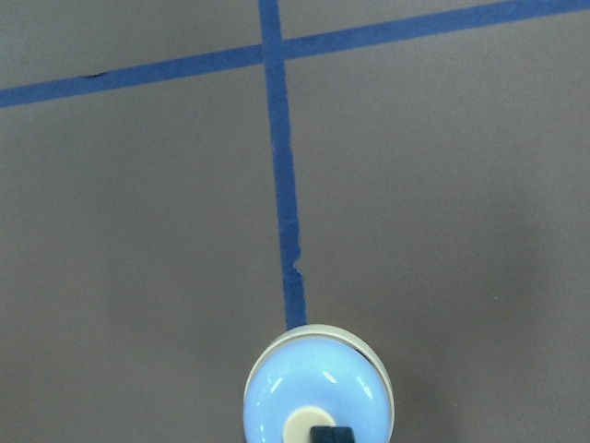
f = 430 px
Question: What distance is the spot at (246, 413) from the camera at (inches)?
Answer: 6.7 inches.

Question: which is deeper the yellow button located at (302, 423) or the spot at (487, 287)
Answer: The spot at (487, 287).

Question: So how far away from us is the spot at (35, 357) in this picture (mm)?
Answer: 222 millimetres.

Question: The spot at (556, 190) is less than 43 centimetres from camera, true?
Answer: Yep.

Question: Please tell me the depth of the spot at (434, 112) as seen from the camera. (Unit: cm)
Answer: 19.6 centimetres.

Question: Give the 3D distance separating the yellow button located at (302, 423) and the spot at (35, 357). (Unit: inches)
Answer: 6.1 inches.

